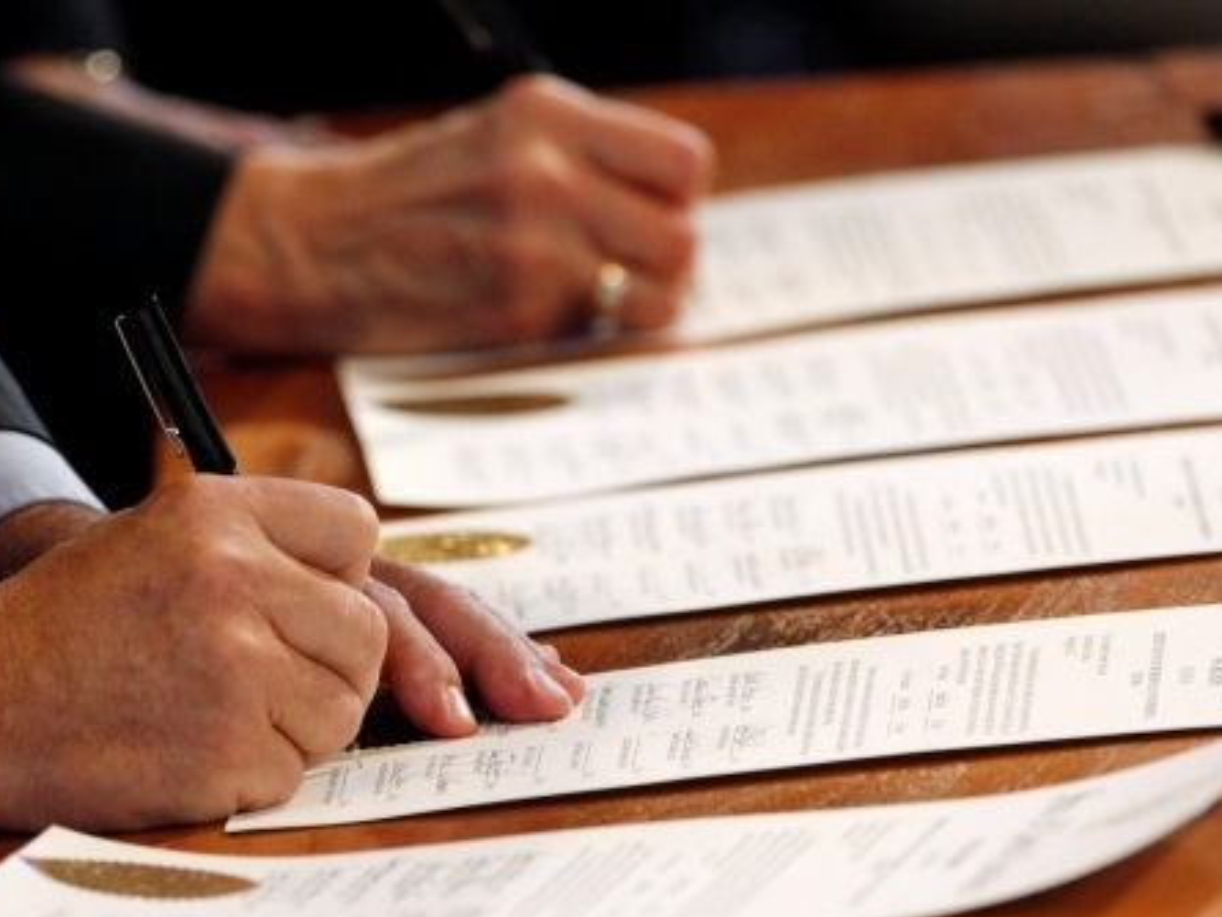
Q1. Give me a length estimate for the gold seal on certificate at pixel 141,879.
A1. About 5.7 cm.

